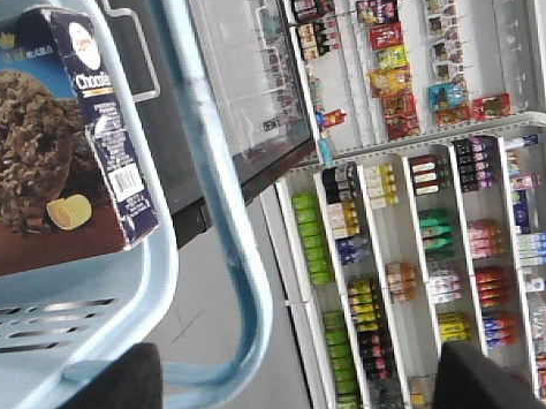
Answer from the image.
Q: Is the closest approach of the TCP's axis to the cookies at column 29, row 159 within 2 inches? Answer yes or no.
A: no
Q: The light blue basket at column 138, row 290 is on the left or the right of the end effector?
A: left
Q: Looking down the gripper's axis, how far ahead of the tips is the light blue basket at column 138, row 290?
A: around 7.4 inches
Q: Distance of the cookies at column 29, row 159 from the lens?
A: around 11.2 inches
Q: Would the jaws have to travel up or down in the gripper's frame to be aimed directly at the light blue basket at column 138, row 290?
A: down
